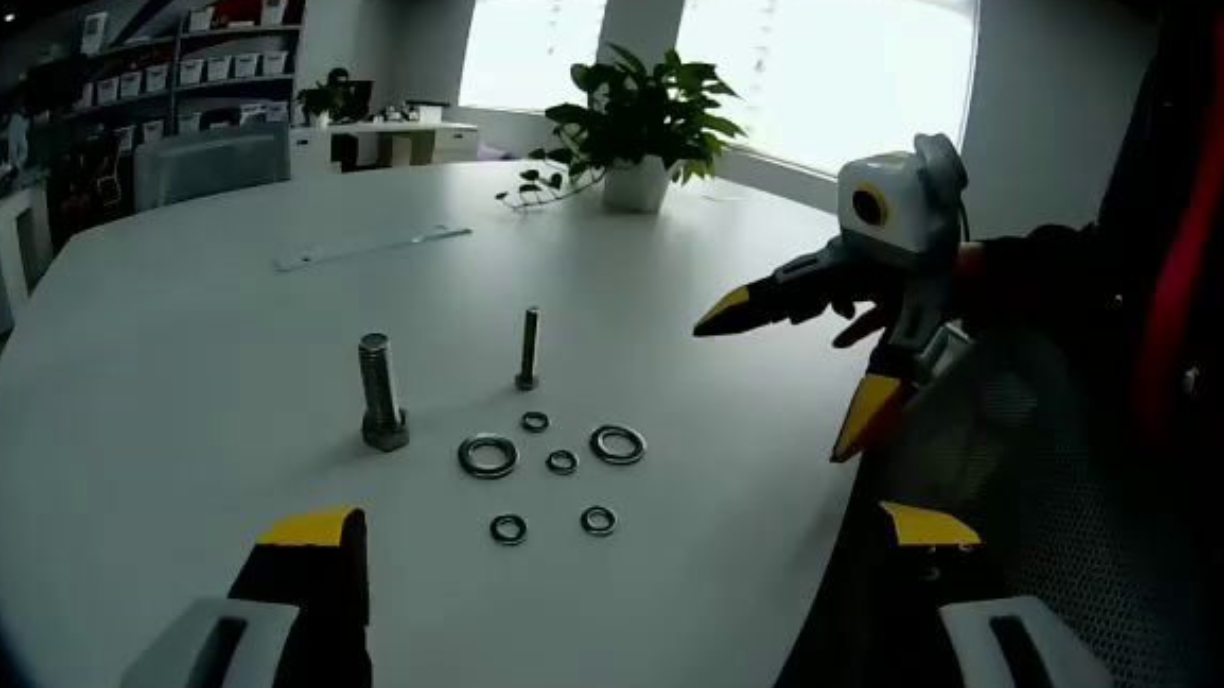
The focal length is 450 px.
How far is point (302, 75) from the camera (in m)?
3.384
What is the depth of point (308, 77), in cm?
345.7
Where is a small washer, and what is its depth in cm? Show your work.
Pixel: (605, 432)
Edges: (590, 444), (645, 444)
Size in the image = 645 − 590 = 55 px
Actual size ≈ 3.7 cm
Distance = focal length × actual size / size in the image = 450 × 3.7 / 55 = 30.3 cm
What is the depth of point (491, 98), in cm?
371.7
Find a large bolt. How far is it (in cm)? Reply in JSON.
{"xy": [382, 421], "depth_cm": 23.8}
